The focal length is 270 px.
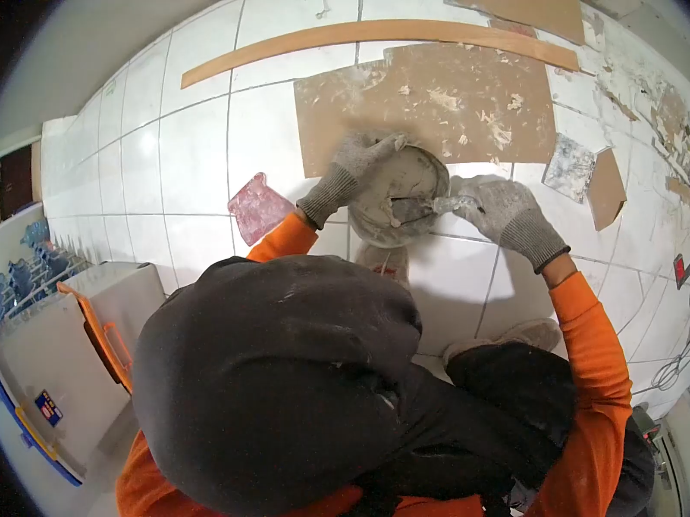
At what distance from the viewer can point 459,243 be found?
0.474 meters

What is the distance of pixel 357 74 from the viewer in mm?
401

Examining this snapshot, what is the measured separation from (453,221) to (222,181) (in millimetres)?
523

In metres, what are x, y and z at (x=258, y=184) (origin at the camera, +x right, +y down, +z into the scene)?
(-0.190, -0.162, 0.544)

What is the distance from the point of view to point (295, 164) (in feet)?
1.639

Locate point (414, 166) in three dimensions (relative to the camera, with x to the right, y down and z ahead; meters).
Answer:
(0.114, -0.155, 0.415)

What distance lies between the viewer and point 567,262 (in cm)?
26.0

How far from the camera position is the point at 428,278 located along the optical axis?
0.511 metres

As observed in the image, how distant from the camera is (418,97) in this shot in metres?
0.391

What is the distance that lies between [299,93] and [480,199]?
0.387 m

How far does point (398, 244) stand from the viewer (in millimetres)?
453

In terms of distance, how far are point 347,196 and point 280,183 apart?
24.2cm

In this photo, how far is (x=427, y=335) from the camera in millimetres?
560

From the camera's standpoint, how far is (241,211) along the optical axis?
1.916 ft

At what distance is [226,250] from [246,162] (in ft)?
0.766

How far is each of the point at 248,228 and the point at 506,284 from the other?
1.923 feet

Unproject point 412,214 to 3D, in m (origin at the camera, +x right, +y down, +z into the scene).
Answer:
(0.118, -0.078, 0.453)
